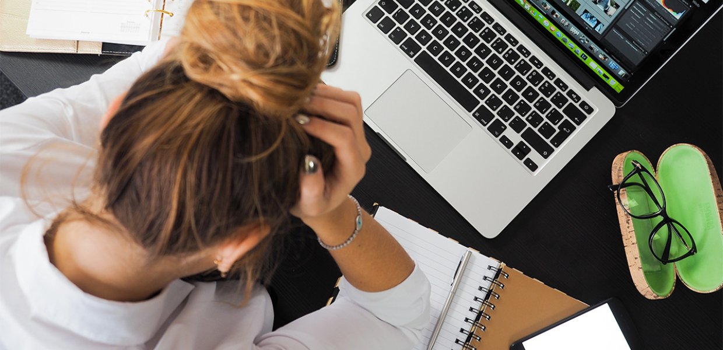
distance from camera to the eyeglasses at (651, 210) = 73.1 centimeters
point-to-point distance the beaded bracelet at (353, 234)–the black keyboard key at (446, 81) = 24.3 centimeters
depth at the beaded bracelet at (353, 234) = 62.0 centimeters
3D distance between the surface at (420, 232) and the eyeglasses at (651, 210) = 27.9 centimeters
